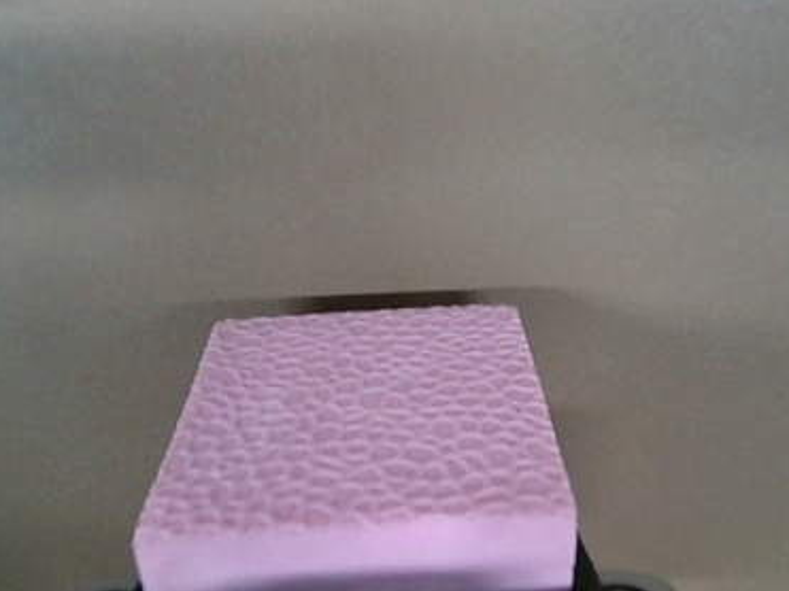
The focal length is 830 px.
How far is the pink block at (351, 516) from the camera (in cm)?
10.7
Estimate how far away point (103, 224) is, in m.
0.175
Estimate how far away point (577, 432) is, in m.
0.187
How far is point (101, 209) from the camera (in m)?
0.174
